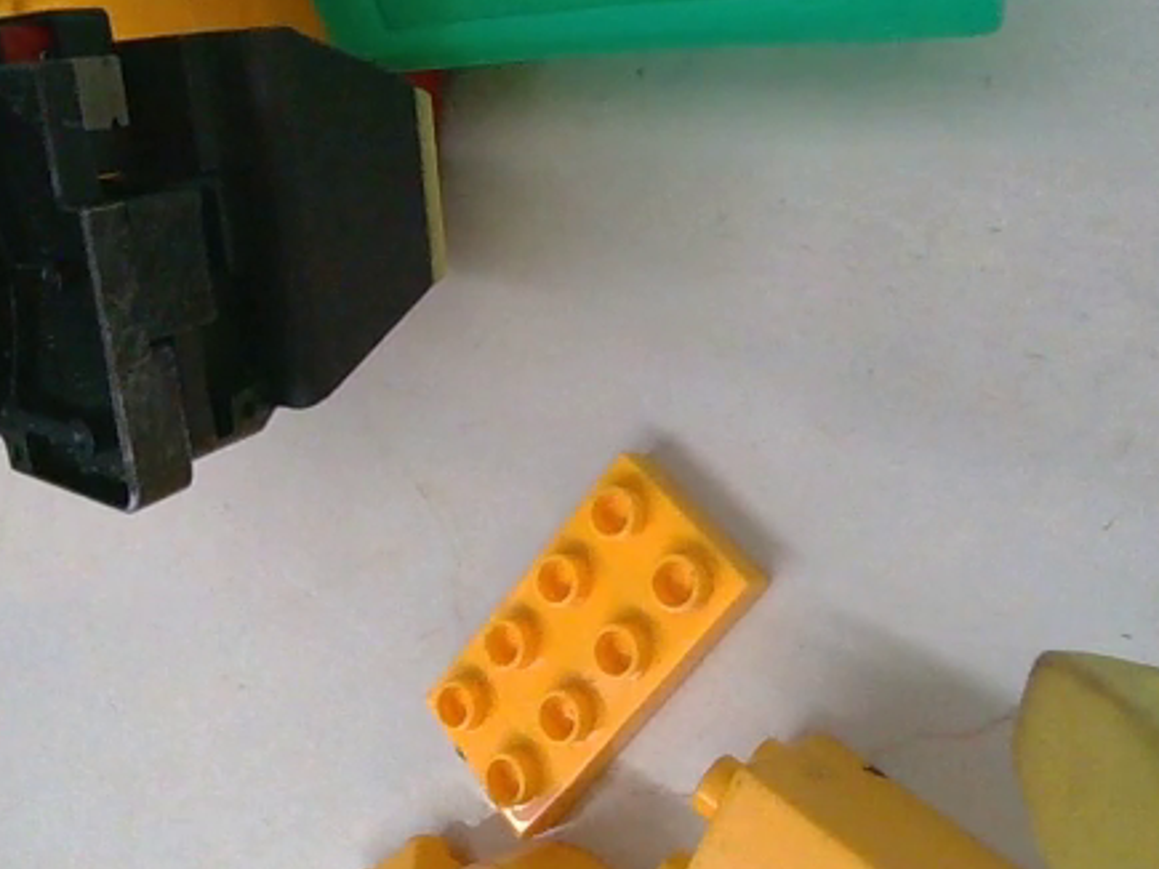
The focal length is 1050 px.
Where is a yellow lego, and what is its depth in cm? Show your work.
Location: (635, 590)
Endpoints: (516, 588), (651, 708)
Size in the image = sqrt((651 - 516)^2 + (708 - 588)^2) = 181 px
Physical size ≈ 3.2 cm
Distance from the camera = focal length * physical size / size in the image = 1050 * 3.2 / 181 = 18.6 cm
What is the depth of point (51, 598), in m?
0.295
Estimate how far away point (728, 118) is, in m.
0.190
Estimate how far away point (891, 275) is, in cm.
16.7
